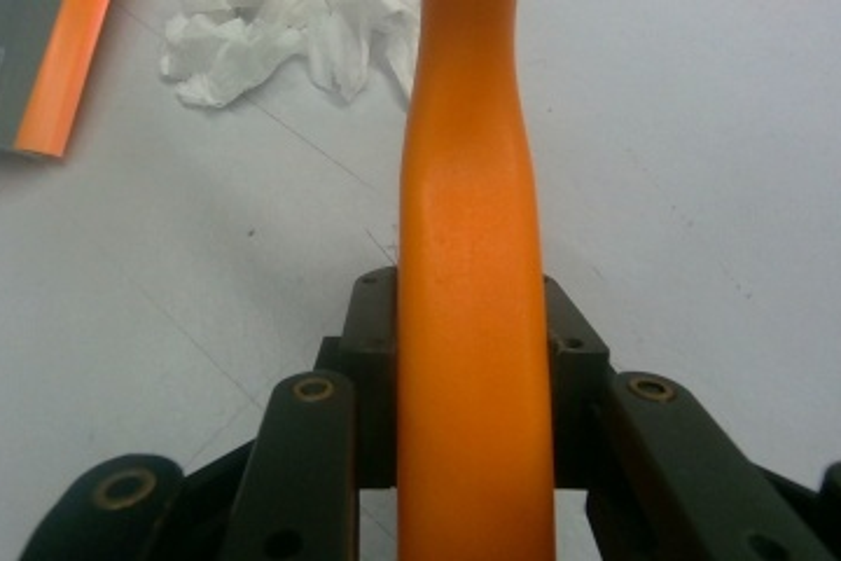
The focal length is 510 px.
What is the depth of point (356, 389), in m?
0.078
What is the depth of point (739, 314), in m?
0.188
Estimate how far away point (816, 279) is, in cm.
19.3
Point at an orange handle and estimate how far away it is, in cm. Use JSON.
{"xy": [477, 478], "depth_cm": 7.0}
